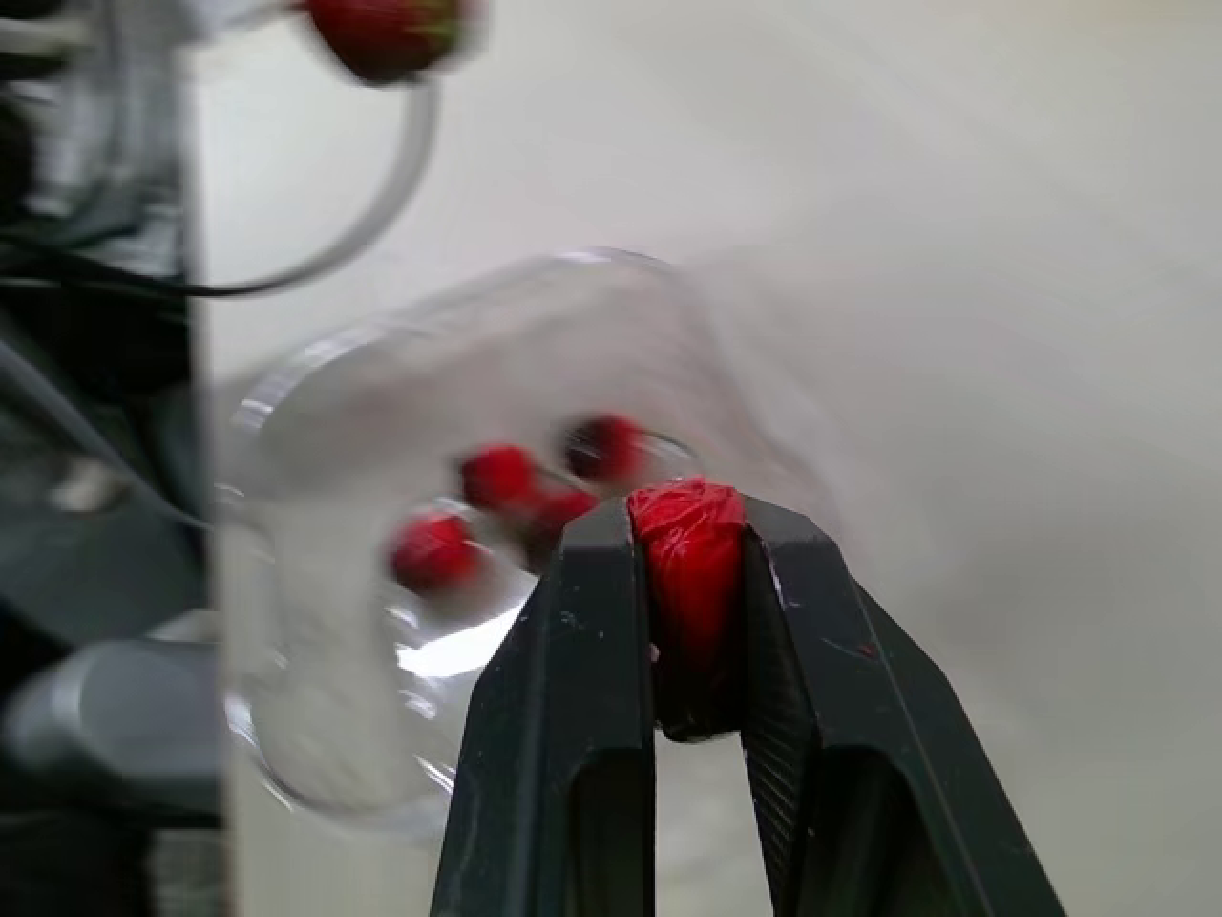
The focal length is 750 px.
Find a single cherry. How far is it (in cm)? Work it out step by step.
Position in the image: (692, 575)
Edges: (683, 479), (718, 733)
Size in the image = sqrt((718 - 683)^2 + (733 - 479)^2) = 256 px
Real size ≈ 2.8 cm
Distance = focal length * real size / size in the image = 750 * 2.8 / 256 = 8.2 cm
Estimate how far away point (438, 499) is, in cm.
30.4
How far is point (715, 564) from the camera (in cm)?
7.8
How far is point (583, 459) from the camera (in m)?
0.288
